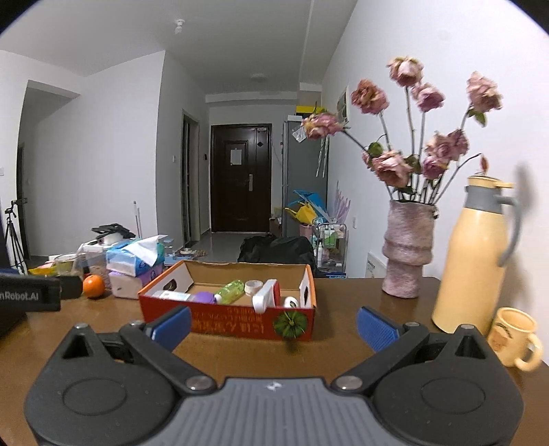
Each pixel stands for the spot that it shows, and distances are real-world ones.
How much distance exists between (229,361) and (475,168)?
82.3 centimetres

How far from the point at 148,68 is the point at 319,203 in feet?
8.773

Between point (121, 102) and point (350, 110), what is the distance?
8.622 ft

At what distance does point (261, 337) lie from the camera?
434 millimetres

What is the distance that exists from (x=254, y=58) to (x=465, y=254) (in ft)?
11.552

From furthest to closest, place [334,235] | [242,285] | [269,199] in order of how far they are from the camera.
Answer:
[269,199] → [334,235] → [242,285]

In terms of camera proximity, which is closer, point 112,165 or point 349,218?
point 349,218

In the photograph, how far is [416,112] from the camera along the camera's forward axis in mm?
885

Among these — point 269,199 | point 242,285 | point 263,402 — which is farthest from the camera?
point 269,199

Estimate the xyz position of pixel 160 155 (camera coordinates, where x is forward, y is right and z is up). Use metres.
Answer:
(2.680, -1.361, 1.091)

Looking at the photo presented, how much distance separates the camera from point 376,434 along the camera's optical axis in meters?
0.038

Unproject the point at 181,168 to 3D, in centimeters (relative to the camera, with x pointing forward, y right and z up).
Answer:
(354.8, -141.3, 118.9)

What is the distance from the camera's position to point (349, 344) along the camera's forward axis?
0.419 metres

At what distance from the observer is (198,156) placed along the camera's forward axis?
405.3 centimetres

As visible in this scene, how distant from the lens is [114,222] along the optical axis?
8.798 feet

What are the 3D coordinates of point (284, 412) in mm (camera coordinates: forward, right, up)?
(47, 2, -35)

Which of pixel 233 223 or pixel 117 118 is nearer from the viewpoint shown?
pixel 117 118

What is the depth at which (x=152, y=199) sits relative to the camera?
2656 millimetres

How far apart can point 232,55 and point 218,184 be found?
2576 millimetres

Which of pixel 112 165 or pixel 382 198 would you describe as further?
pixel 112 165

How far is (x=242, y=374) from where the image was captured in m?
0.347

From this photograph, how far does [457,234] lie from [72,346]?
1.783 ft

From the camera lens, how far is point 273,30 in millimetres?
2012
